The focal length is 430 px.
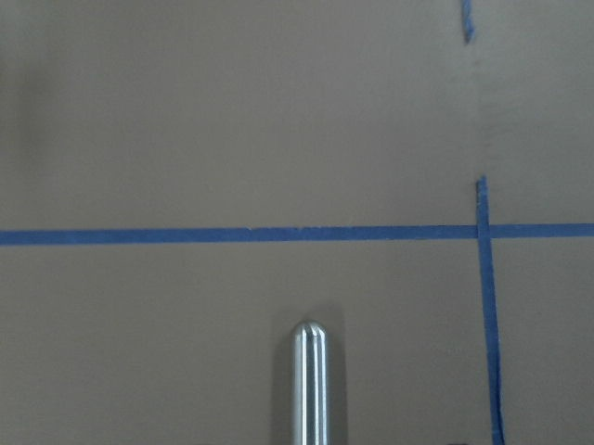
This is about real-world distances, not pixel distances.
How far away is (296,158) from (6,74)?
0.665 ft

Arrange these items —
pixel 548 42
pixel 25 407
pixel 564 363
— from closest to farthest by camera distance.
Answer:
pixel 25 407 < pixel 564 363 < pixel 548 42

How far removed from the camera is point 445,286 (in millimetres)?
302

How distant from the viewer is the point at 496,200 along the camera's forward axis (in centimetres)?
31.4

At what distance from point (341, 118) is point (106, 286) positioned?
19.6cm

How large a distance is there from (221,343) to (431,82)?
9.43 inches

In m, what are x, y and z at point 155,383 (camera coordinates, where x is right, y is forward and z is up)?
(-0.090, 0.274, -0.101)

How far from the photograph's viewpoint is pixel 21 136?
284 mm

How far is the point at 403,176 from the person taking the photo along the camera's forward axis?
12.17 inches

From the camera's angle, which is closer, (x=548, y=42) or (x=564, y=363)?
(x=564, y=363)

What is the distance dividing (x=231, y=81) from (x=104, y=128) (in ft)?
0.302

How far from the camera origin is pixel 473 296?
0.304m

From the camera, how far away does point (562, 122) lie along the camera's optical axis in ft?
1.077

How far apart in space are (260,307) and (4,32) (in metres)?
0.255

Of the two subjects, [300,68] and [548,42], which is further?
[548,42]

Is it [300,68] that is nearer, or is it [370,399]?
[370,399]

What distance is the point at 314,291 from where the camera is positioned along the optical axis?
0.958 feet

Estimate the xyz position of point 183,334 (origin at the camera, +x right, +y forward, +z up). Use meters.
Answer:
(-0.074, 0.280, -0.071)

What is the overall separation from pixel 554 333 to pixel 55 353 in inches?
13.26

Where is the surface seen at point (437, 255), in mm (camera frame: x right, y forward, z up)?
(99, 305, -21)

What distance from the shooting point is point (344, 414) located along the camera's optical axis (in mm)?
281

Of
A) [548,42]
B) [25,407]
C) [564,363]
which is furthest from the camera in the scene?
[548,42]

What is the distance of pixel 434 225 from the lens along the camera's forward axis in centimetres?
30.7
